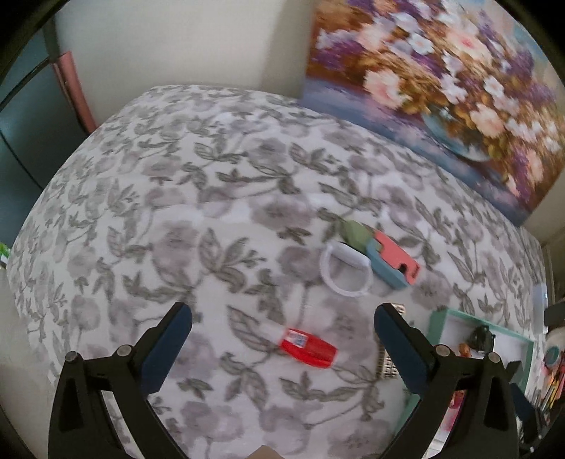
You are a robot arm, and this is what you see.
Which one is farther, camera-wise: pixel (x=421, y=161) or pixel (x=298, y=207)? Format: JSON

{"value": "pixel (x=421, y=161)"}

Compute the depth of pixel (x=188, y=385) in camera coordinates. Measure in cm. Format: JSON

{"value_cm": 16.6}

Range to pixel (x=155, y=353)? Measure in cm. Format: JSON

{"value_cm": 6.6}

